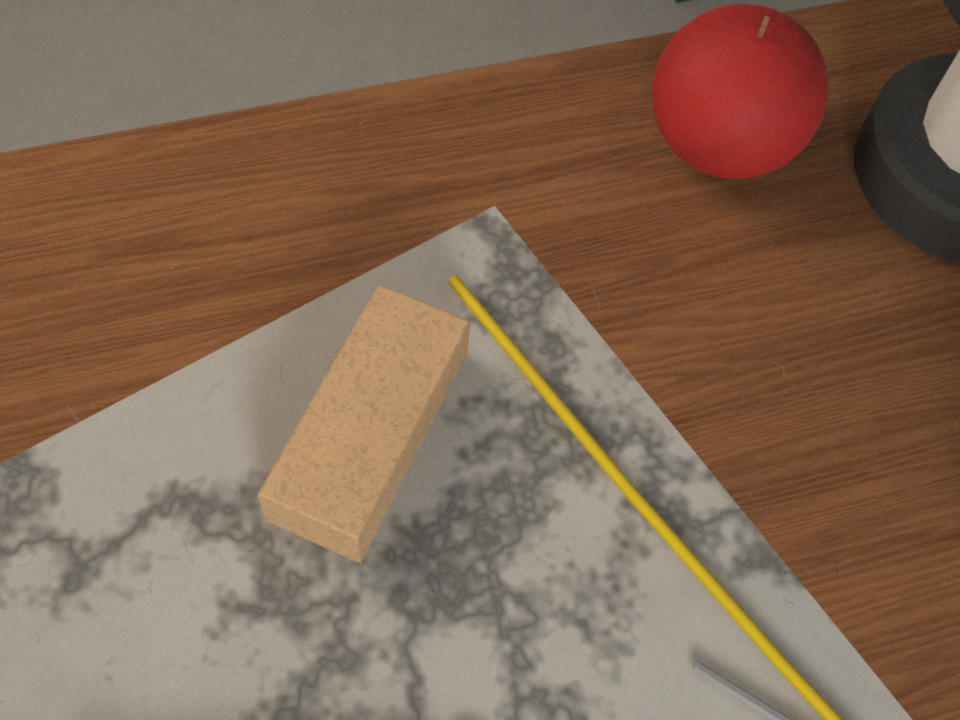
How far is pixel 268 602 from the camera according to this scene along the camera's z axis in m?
0.45

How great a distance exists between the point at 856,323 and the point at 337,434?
245 millimetres

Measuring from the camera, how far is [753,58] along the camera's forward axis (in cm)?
50.4

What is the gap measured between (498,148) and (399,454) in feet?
0.61

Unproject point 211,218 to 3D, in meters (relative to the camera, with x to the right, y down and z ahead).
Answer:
(-0.125, -0.066, 0.535)

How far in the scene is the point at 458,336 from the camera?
0.48 metres

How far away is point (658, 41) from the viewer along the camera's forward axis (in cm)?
60.5

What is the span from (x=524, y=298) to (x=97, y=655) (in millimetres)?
234

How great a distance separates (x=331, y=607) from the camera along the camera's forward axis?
451 millimetres

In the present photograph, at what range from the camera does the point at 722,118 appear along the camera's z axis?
0.51 metres

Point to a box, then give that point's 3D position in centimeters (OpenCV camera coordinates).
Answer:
(365,423), at (-4.5, 2.5, 45.7)

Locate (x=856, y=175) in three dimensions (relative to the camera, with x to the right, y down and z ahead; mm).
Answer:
(185, -90, 564)

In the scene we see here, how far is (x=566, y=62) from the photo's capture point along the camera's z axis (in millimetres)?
594

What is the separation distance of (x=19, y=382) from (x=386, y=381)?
0.525ft

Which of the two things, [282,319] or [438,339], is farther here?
[282,319]

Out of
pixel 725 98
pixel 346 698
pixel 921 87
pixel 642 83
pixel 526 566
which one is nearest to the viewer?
pixel 346 698

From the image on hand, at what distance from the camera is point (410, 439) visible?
45.7cm

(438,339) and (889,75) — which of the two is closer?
(438,339)
